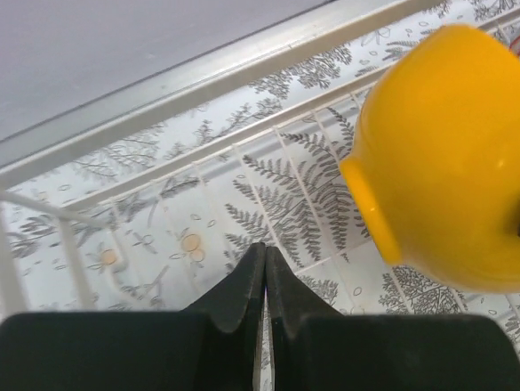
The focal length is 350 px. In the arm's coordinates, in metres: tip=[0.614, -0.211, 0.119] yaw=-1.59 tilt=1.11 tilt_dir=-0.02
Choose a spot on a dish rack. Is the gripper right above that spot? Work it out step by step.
Dish rack: at (217, 198)
Spot straight below the gripper: (266, 267)
Offset right in the image ~ -0.035 m
Offset up in the image ~ 0.047 m
Image right, in the arm's axes = (cos(yaw), sin(yaw)) = (cos(-1.59), sin(-1.59)) = (-0.019, -1.000)
Image up, in the arm's axes = (-sin(yaw), cos(yaw)) = (1.000, -0.019)
Move = offset right * image right + offset up * image up = -0.035 * (-0.019, -1.000) + 0.047 * (1.000, -0.019) = (0.048, 0.034) m
Target = tip + move = (0.614, -0.211) + (0.048, 0.034) = (0.662, -0.177) m
Length of the move = sqrt(0.048**2 + 0.034**2) = 0.059 m
Lined up (within 0.02 m)? 0.059 >= 0.02, so no
